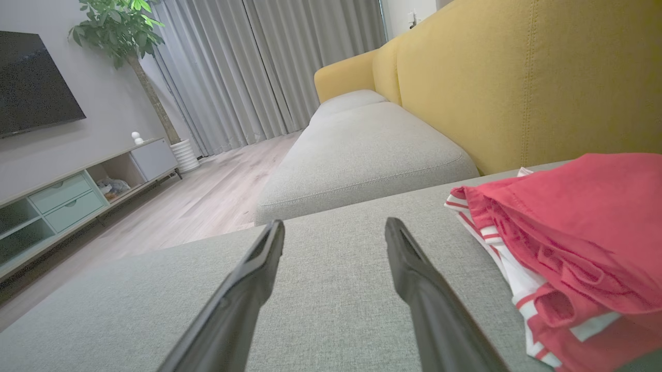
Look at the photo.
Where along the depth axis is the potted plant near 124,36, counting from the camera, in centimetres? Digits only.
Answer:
248.6
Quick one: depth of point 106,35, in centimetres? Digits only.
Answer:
240.1
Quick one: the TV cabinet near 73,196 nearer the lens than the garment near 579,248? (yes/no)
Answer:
No
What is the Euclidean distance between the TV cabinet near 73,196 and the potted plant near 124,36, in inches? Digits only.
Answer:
72.7
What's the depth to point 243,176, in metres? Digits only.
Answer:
2.252
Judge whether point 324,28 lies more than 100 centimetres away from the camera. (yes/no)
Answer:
Yes
